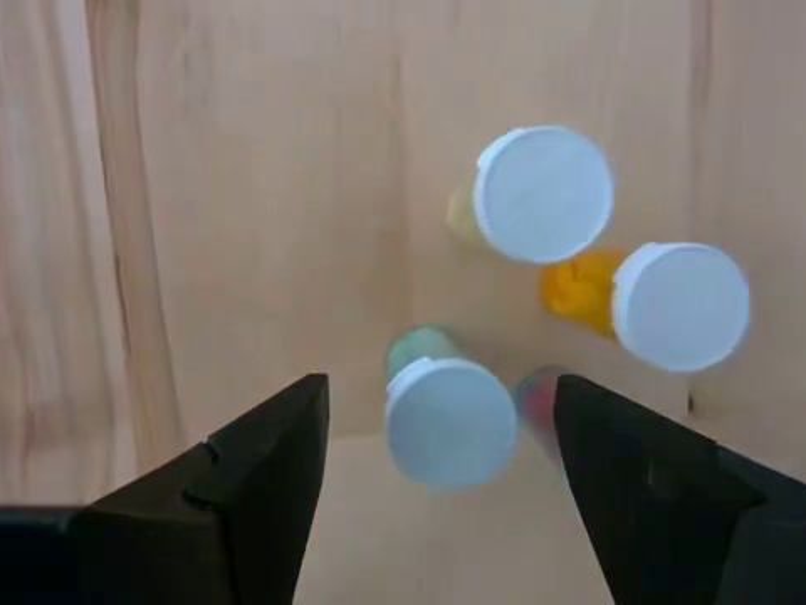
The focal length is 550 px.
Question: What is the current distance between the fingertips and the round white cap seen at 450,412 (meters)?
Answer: The gap between the jaw tips and the round white cap seen at 450,412 is about 0.006 meters.

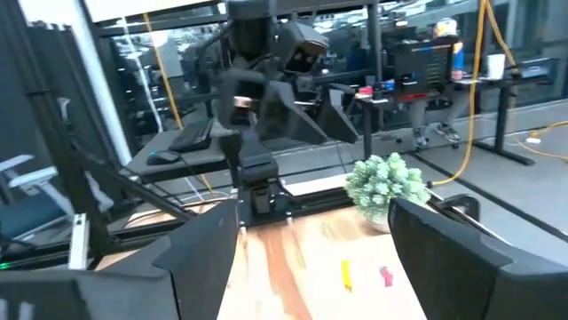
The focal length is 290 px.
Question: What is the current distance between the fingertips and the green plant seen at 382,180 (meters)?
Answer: The gap between the jaw tips and the green plant seen at 382,180 is about 0.442 meters.

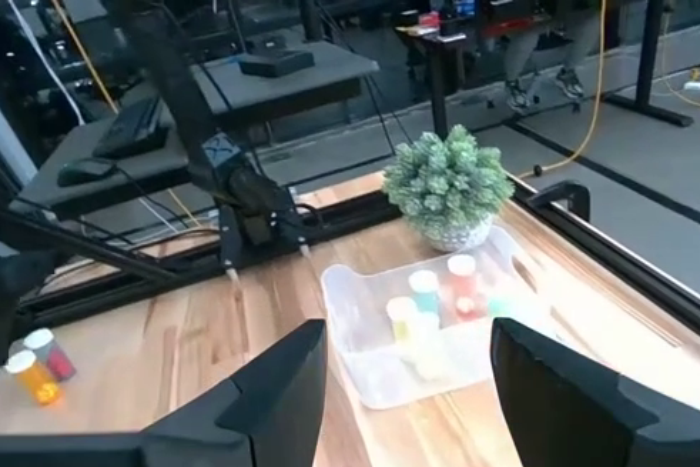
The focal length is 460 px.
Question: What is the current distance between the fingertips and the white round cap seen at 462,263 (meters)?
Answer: The gap between the jaw tips and the white round cap seen at 462,263 is about 0.370 meters.

